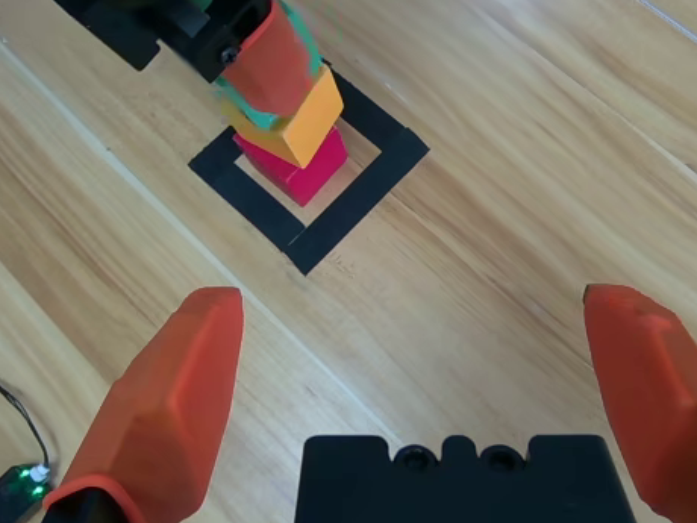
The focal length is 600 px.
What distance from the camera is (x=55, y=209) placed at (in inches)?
14.56

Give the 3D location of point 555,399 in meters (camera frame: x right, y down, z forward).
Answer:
(0.107, 0.072, 0.300)

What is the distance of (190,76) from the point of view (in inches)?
14.89

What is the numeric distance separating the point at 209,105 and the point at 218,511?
0.23 meters

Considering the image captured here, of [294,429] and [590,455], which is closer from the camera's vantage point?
[590,455]

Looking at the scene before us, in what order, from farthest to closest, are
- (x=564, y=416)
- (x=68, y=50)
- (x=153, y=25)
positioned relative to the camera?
(x=68, y=50) > (x=564, y=416) > (x=153, y=25)

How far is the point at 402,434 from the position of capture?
0.31 m

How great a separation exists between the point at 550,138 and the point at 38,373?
0.32m

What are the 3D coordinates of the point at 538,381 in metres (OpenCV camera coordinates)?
(0.100, 0.063, 0.303)

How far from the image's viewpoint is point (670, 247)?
0.31 m

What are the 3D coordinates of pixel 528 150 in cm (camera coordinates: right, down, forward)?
(10.3, -6.3, 33.4)

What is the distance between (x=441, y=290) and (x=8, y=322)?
0.825 ft

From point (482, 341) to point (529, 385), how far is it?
33 millimetres

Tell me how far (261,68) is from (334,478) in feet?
0.52

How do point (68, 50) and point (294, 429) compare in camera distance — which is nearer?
point (294, 429)

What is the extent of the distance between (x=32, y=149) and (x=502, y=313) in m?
0.30

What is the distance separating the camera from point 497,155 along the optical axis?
0.34m

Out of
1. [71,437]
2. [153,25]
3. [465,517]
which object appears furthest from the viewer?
[71,437]

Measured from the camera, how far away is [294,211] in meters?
0.35

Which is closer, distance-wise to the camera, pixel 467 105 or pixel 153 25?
pixel 153 25

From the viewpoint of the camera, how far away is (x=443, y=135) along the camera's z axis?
1.127ft

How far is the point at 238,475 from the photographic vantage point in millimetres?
316

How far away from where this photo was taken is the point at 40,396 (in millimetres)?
343
